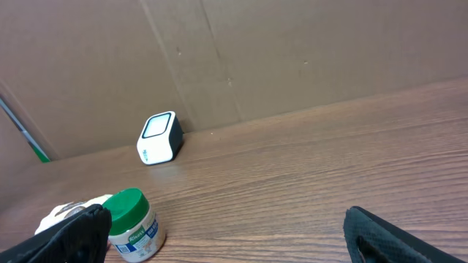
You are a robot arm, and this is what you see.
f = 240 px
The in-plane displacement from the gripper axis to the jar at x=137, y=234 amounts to 12 centimetres to the left and 18 centimetres down.
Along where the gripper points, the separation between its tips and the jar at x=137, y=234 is 15 centimetres.
